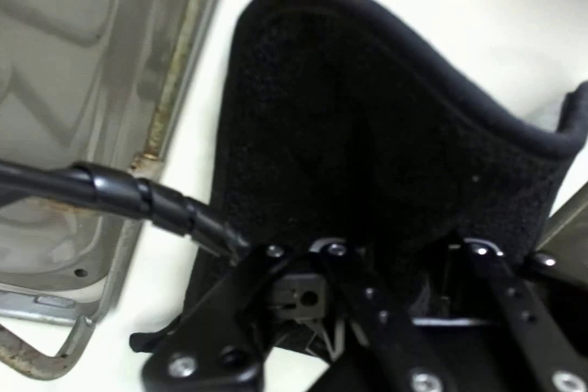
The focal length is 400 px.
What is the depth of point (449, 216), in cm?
14.2
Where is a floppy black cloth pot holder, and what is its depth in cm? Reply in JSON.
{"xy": [375, 155], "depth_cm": 13.6}
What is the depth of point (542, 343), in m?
0.08
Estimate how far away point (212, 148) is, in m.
0.14
